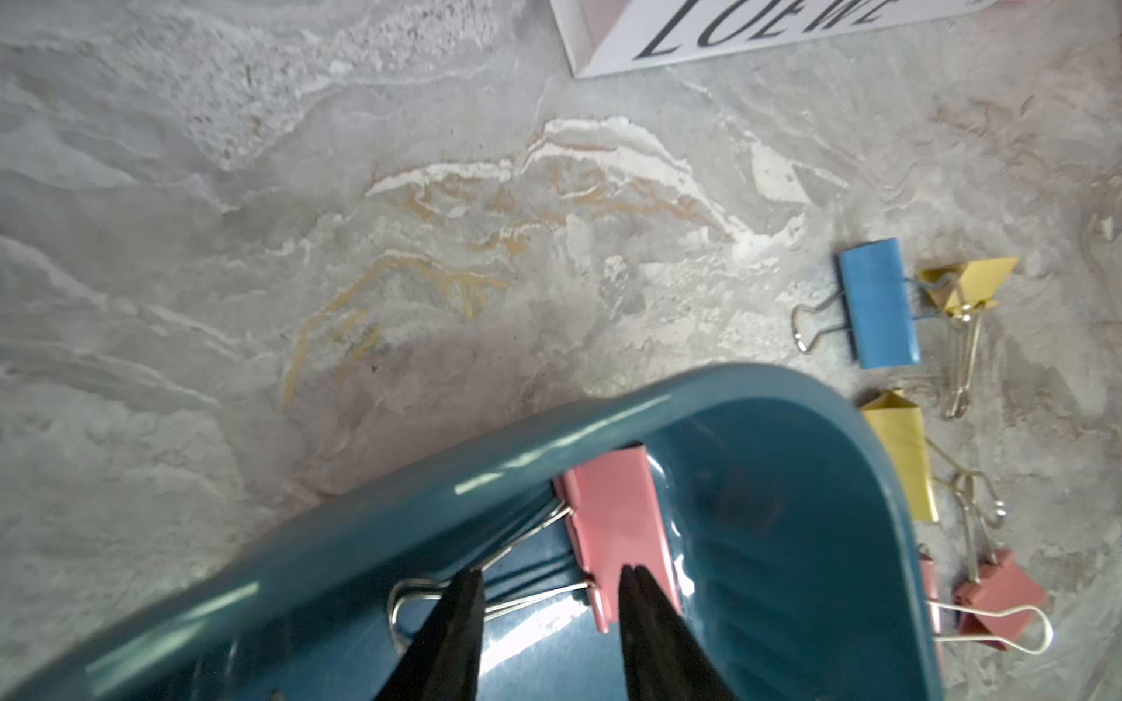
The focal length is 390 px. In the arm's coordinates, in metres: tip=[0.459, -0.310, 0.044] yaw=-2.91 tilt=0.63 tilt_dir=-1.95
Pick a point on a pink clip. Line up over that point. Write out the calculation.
Pink clip: pixel (613, 514)
Spot straight below the gripper: (525, 549)
Offset right in the image ≈ 0.023 m
Offset up in the image ≈ 0.010 m
Image right, in the arm's axes = (cos(yaw), sin(yaw)) = (cos(-2.91), sin(-2.91)) = (-0.973, -0.230)
Image up, in the arm's axes = (-sin(yaw), cos(yaw)) = (0.230, -0.973)
Move = offset right × image right + offset up × image up = 0.023 × (-0.973, -0.230) + 0.010 × (0.230, -0.973) = (-0.020, -0.015) m
New position = tip + move = (0.459, -0.310) + (-0.020, -0.015) = (0.439, -0.325) m
Distance to move = √((-0.020)² + (-0.015)²) = 0.025 m
Lined up before moving (within 0.02 m)? 0.025 ≥ 0.02, so no
